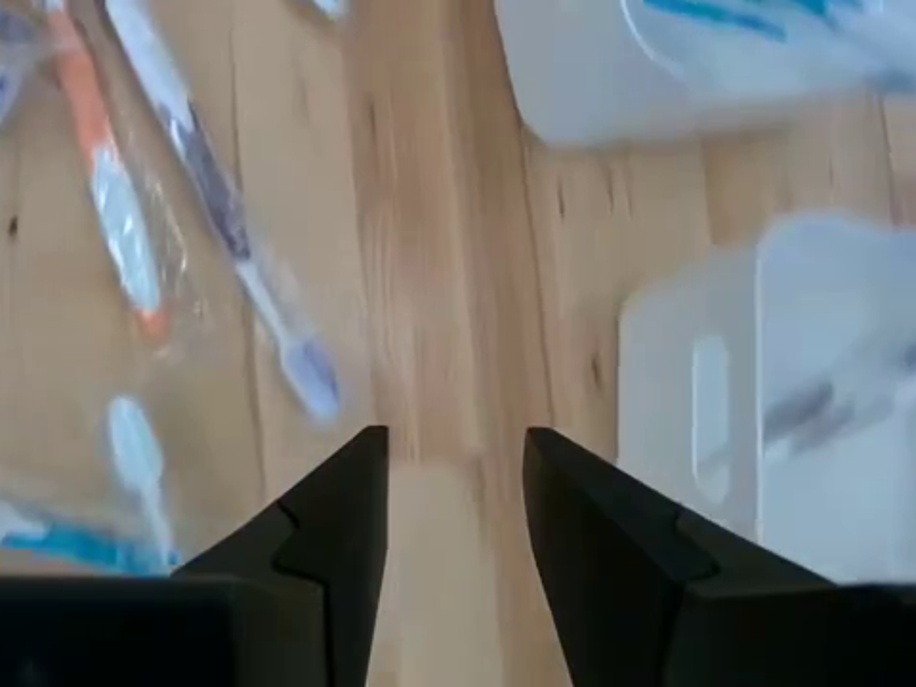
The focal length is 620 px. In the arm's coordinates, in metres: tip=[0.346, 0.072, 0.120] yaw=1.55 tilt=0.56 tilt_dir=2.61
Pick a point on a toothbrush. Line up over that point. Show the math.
Toothbrush: at (308, 365)
Where the gripper would land: (326, 435)
Error right in the image ≈ -0.008 m
Error up in the image ≈ 0.027 m
Image right, in the arm's axes = (cos(yaw), sin(yaw)) = (cos(1.55), sin(1.55)) = (0.021, 1.000)
Image up, in the arm's axes = (-sin(yaw), cos(yaw)) = (-1.000, 0.021)
Move = error right × image right + error up × image up = -0.008 × (0.021, 1.000) + 0.027 × (-1.000, 0.021) = (-0.027, -0.007) m
Target = tip + move = (0.346, 0.072) + (-0.027, -0.007) = (0.319, 0.065) m
Length of the move = √((-0.027)² + (-0.007)²) = 0.028 m
Lined up before the move (within 0.02 m)? 0.028 ≥ 0.02, so no
